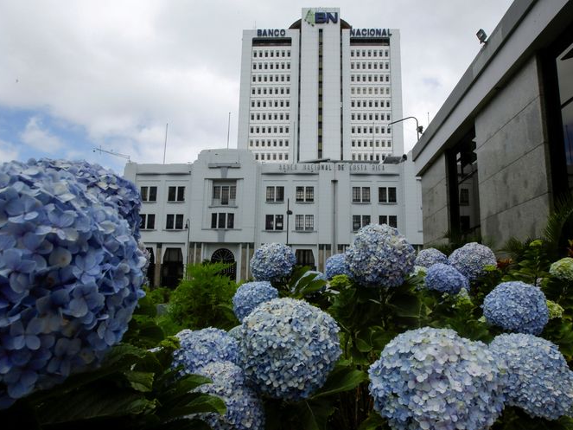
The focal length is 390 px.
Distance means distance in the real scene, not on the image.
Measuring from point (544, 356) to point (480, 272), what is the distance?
10.6 ft

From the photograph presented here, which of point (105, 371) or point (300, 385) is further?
point (300, 385)

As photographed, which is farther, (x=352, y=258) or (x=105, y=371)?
(x=352, y=258)

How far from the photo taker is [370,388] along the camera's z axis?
169 centimetres

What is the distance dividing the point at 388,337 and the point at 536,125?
11002 mm

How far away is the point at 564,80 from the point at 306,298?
34.9 feet

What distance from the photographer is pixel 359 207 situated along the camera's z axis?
39.2 metres

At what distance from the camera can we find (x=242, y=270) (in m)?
36.9

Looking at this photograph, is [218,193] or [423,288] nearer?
[423,288]

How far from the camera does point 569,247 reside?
290 inches

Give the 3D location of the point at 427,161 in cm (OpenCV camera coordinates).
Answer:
(714, -273, 1993)

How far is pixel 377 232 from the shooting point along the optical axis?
2.89m

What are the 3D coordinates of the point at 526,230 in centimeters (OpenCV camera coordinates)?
(675, 44, 1116)

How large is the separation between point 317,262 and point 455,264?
33371 millimetres

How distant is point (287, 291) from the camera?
133 inches

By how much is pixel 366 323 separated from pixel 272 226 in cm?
3606

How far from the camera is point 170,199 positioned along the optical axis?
39031 mm

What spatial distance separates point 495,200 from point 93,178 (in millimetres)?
13729

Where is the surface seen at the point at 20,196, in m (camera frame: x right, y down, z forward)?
(-0.64, -0.04, 0.90)

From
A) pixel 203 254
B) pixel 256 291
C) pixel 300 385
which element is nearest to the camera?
pixel 300 385

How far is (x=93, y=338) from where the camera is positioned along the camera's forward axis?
917mm

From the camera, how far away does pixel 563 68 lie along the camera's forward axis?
10296mm

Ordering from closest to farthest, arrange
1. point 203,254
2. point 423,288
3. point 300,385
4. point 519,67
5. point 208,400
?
point 208,400, point 300,385, point 423,288, point 519,67, point 203,254
